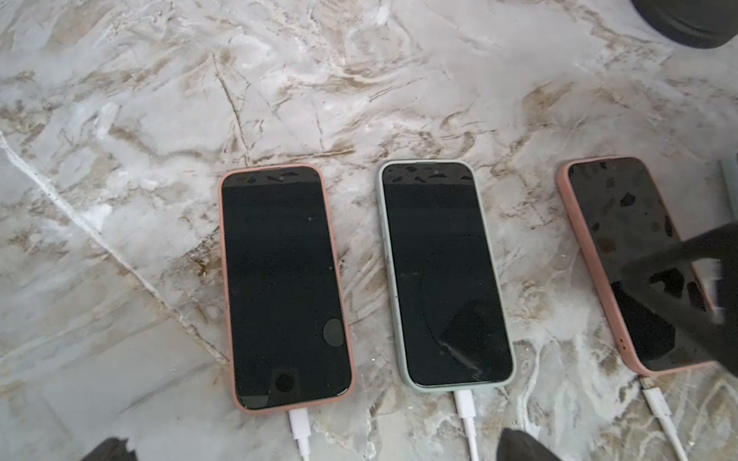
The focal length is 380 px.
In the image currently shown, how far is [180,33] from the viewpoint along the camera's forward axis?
29.3cm

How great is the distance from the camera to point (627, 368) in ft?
0.909

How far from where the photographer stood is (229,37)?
30.2 centimetres

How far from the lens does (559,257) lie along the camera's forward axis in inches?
11.69

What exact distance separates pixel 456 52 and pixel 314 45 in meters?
0.125

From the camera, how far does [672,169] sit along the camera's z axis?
351mm

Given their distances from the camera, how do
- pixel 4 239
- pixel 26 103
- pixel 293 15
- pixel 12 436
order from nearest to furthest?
pixel 12 436, pixel 4 239, pixel 26 103, pixel 293 15

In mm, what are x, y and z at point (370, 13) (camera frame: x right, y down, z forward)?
(-1, -180, 344)

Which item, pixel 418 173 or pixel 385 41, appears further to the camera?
pixel 385 41

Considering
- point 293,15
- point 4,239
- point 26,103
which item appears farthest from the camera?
point 293,15

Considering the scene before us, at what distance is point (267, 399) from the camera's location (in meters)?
0.208

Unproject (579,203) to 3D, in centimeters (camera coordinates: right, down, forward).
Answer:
(15.2, -1.8, 30.4)

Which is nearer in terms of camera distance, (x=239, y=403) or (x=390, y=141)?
(x=239, y=403)

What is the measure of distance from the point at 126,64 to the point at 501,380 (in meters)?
0.342

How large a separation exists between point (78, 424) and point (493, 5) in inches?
17.73

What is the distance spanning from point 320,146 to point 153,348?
0.569ft

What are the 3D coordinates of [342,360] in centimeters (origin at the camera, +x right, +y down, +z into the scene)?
(-1.7, 7.4, 22.6)

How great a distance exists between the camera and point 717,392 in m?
0.286

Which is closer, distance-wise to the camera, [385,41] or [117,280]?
[117,280]

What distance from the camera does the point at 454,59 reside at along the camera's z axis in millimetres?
345

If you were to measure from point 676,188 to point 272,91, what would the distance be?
0.334m

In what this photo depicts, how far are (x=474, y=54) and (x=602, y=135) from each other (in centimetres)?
12.4

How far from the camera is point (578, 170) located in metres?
0.314
